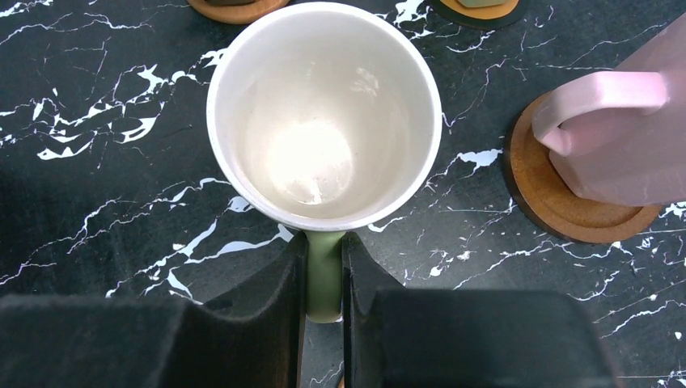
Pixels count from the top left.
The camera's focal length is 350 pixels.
Question: Tell me the distance from the camera to pixel [62, 311].
Answer: about 1.3 inches

Question: Depth reading at pixel [345, 211]?
Answer: about 5.8 inches

Question: What distance is pixel [421, 251] from the camera at?
Answer: about 9.0 inches

Question: farther from camera: pixel [304, 250] or pixel [569, 103]?
Answer: pixel [569, 103]

Question: depth of pixel [583, 49]
Answer: about 10.3 inches

